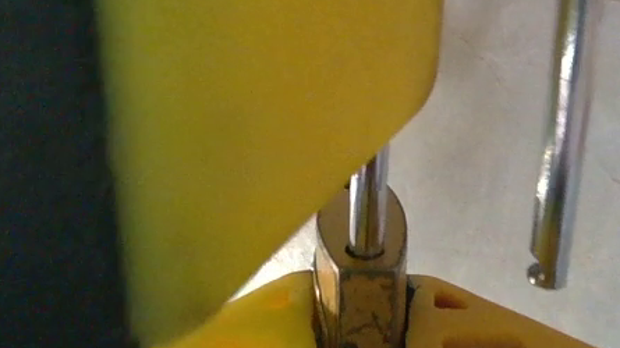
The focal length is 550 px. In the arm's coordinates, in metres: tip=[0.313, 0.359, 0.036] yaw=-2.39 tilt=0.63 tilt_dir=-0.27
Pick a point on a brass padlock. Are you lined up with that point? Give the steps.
Brass padlock: at (361, 338)
Spot straight below the gripper: (363, 309)
Offset right in the picture ~ 0.007 m
Offset up in the picture ~ 0.002 m
Picture right, in the arm's axes = (cos(yaw), sin(yaw)) = (cos(-2.39), sin(-2.39)) = (-0.731, -0.683)
Picture up, in the arm's axes = (-sin(yaw), cos(yaw)) = (0.683, -0.731)
Move = offset right * picture right + offset up * picture up = 0.007 * (-0.731, -0.683) + 0.002 * (0.683, -0.731) = (-0.004, -0.006) m
Target = tip + move = (0.313, 0.359) + (-0.004, -0.006) = (0.309, 0.353) m
Length of the move = sqrt((-0.004)**2 + (-0.006)**2) = 0.007 m
Lined up (within 0.02 m)? 0.007 < 0.02, so yes
